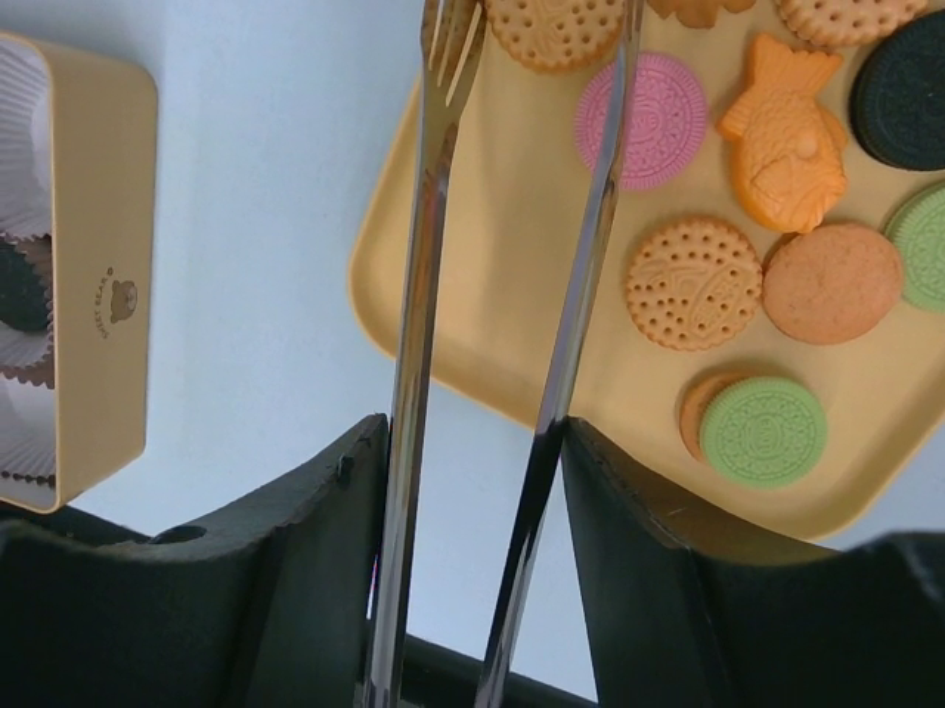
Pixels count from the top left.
The distance separating the black cookie near (897,99) and the pink cookie near (668,129) is roughly 6.8 centimeters.
Edge to edge, the orange cookie near (694,276) spans 4.6 centimeters.
As the crow flies, the orange cookie near (694,276) to the yellow tray near (520,183) is 7.2 centimeters.
